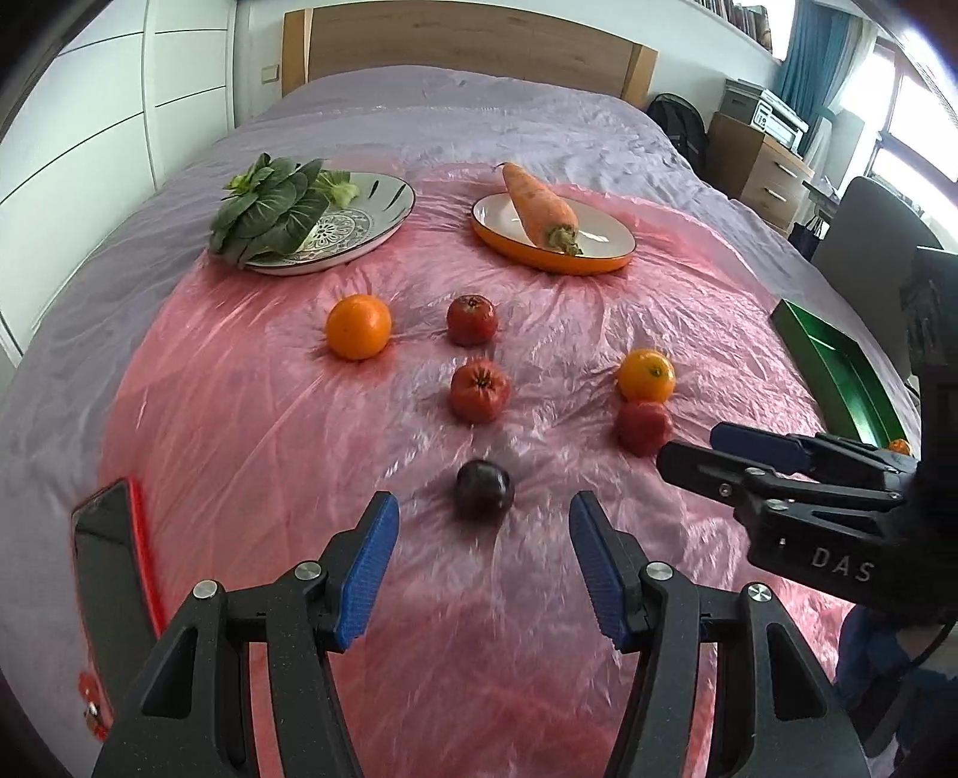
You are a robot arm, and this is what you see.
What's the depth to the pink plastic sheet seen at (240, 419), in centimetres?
about 16.5 centimetres

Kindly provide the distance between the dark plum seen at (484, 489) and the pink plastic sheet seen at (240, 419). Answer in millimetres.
about 132 millimetres

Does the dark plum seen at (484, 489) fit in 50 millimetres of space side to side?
yes

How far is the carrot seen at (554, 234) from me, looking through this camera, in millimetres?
about 290 millimetres

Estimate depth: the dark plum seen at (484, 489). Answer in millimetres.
about 156 millimetres

